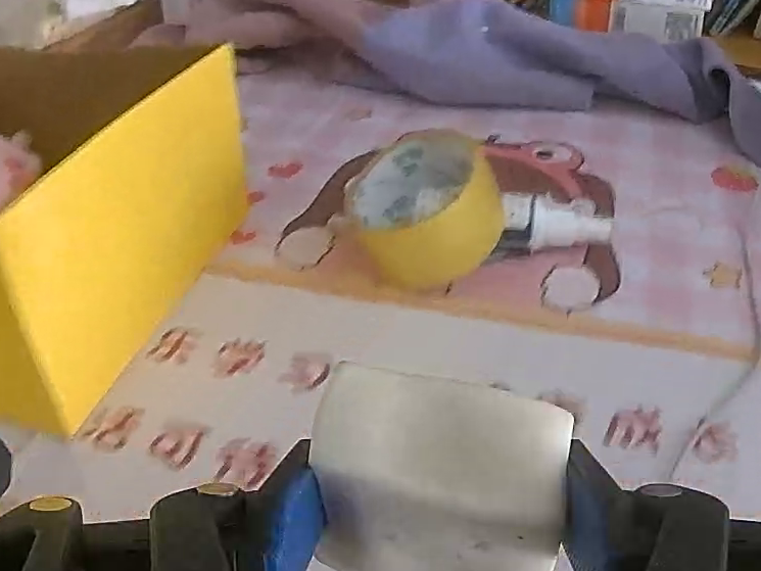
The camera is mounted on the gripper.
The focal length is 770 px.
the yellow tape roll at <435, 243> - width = 7.8 cm
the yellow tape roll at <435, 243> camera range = 38.8 cm
